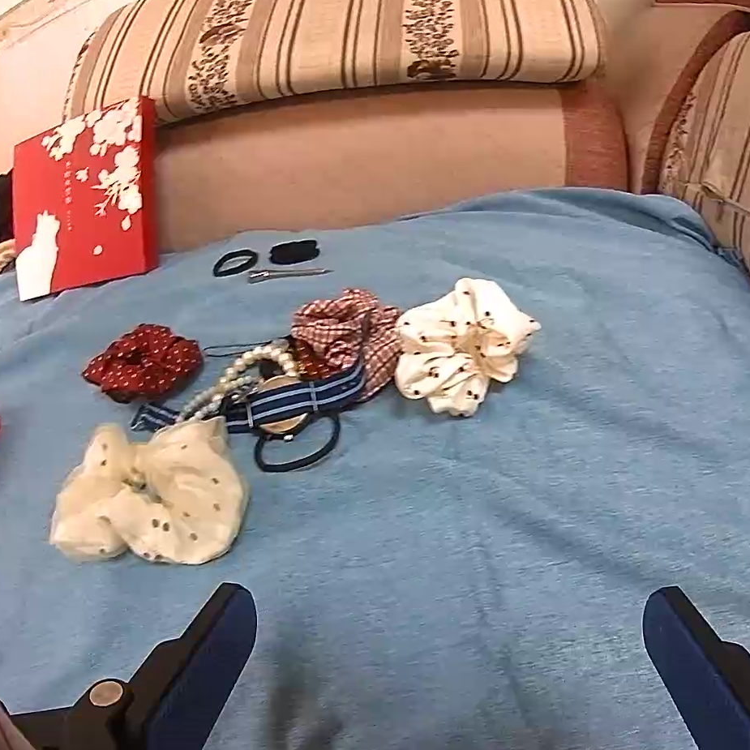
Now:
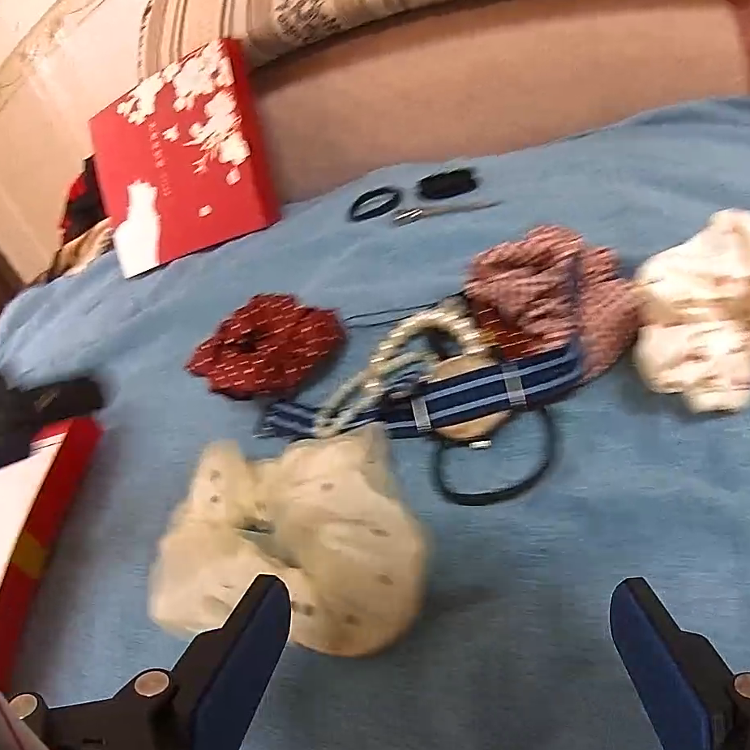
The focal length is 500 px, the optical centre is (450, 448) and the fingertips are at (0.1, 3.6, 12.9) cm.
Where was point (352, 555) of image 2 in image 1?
[196, 493]
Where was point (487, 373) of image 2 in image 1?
[295, 387]
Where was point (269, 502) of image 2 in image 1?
[142, 465]
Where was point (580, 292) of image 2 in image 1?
[369, 336]
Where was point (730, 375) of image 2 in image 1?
[457, 388]
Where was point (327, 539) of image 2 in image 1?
[180, 483]
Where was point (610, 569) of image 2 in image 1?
[367, 512]
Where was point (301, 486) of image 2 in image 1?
[165, 447]
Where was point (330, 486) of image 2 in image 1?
[185, 447]
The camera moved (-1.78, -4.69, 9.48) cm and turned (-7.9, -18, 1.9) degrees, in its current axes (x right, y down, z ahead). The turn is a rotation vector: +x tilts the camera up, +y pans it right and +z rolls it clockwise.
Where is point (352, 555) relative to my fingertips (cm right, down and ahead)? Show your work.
Same point in image 1: (196, 493)
Lens distortion: large, but it has little effect on this depth
Corrected for the turn = (196, 493) rotated by (7.9, 18, -1.9) degrees = (372, 427)
Parallax in y = 427 − 555 = -128 px
Pixels from centre = 427 − 448 = -21 px
Depth = (focal length × move down − pixels from centre × move ahead) / parallax = (500 × (-4.69) − (-21) × 9.48) / (-128) = (-2345 − (-199.08)) / (-128) = -2145.92 / (-128) = 16.8 cm
Right of the camera ≈ -3.4 cm
Down from the camera ≈ 3.7 cm
From the fingertips = (right, down, depth) − fingertips = (-3.4, 3.7, 16.8) − (0.1, 3.6, 12.9) = (-3.5, 0.1, 3.9) cm
Is that point where the fingertips would close? no
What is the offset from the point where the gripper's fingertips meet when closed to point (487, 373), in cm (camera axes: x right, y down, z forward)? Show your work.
Same point in image 1: (295, 387)
Lens distortion: small
Corrected for the turn = (295, 387) rotated by (7.9, 18, -1.9) degrees = (452, 322)
Parallax in y = 322 − 373 = -51 px
Pixels from centre = 322 − 448 = -126 px
Depth = (focal length × move down − pixels from centre × move ahead) / parallax = (500 × (-4.69) − (-126) × 9.48) / (-51) = (-2345 − (-1194.48)) / (-51) = -1150.52 / (-51) = 22.6 cm
Right of the camera = (x − centre x) × depth / focal length = (487 − 450) × 22.6 / 500 = 1.7 cm
Down from the camera = (y − centre y) × depth / focal length = (373 − 448) × 22.6 / 500 = -3.4 cm
From the fingertips = (right, down, depth) − fingertips = (1.7, -3.4, 22.6) − (0.1, 3.6, 12.9) = (1.6, -7.0, 9.7) cm
Is that point where the fingertips would close? no
